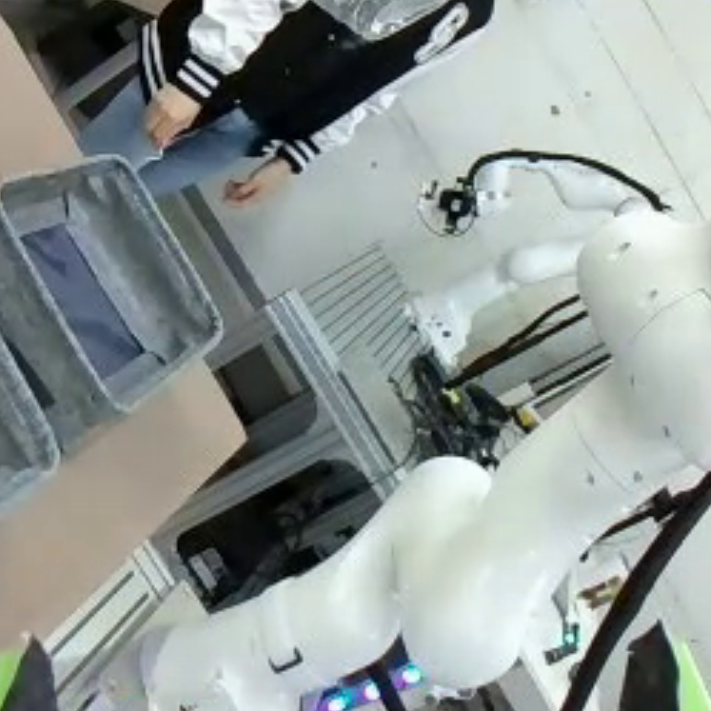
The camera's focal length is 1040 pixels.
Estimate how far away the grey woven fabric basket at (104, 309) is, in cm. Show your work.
True size ≈ 24.1 cm
Opposite edges: (30, 178), (147, 393)
Apparent size = √((147 − 30)² + (393 − 178)²) = 245 px
Distance = focal length × true size / apparent size = 1040 × 24.1 / 245 = 102.3 cm
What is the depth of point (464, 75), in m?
3.37
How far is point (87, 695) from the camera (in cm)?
95.6
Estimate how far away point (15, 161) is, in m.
1.04
